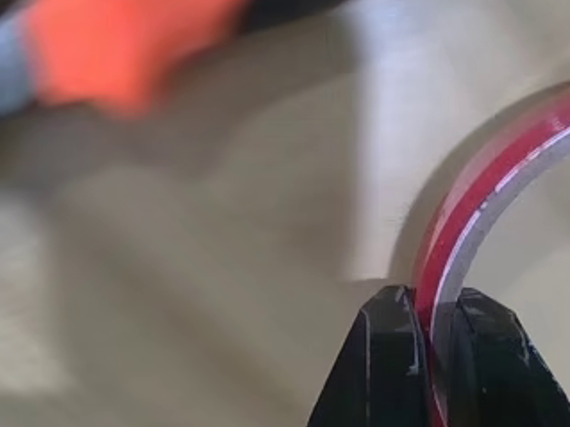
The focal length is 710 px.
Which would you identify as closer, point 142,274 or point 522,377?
point 522,377

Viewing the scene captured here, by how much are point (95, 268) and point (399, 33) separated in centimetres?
6.2

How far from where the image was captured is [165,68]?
0.11 m

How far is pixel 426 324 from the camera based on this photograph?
115 mm

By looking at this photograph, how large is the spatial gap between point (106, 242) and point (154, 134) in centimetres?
1.9

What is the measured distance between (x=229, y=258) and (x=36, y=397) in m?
0.04

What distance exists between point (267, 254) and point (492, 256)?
0.142ft

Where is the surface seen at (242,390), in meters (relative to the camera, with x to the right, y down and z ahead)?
(-0.007, 0.030, 0.120)

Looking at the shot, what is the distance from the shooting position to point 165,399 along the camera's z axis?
0.391 ft

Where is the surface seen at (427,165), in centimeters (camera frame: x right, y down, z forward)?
(2.4, -0.8, 12.0)

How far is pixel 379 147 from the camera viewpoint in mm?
119

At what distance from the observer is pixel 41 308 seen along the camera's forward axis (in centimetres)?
11.6

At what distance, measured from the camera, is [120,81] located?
10.7 cm

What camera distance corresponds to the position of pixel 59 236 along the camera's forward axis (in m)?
0.12

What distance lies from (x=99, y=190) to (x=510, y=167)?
2.55 inches

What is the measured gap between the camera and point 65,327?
0.12 meters

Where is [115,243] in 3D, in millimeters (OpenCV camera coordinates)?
(-27, 5, 116)

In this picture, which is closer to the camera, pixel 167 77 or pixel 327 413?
pixel 327 413

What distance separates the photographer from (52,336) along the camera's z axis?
117 mm

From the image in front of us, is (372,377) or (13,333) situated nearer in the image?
(372,377)
